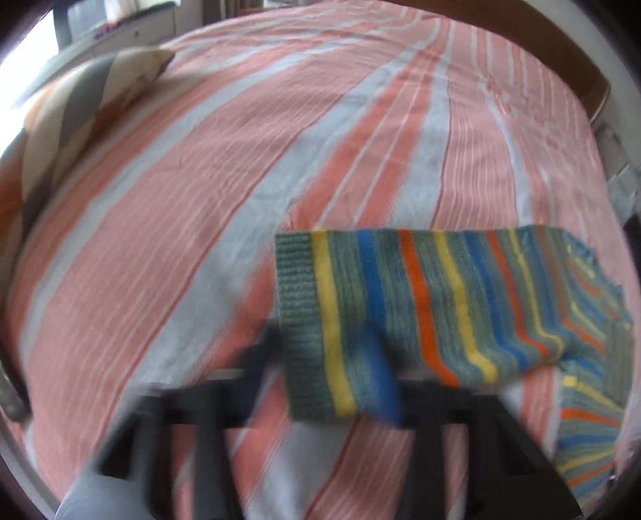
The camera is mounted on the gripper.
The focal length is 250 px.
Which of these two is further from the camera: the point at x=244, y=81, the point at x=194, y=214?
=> The point at x=244, y=81.
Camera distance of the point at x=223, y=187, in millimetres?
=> It's 131 mm away.
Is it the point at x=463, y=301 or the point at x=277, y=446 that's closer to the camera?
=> Should be the point at x=277, y=446.
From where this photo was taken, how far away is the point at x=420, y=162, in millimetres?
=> The camera is 162 mm from the point at x=420, y=162.
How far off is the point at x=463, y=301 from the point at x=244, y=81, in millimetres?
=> About 263 mm, straight-line.
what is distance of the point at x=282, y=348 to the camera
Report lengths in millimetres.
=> Around 99 mm.
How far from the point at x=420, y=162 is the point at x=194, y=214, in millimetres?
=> Approximately 157 mm.
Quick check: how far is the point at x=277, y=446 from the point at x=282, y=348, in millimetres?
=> Somewhere around 45 mm.
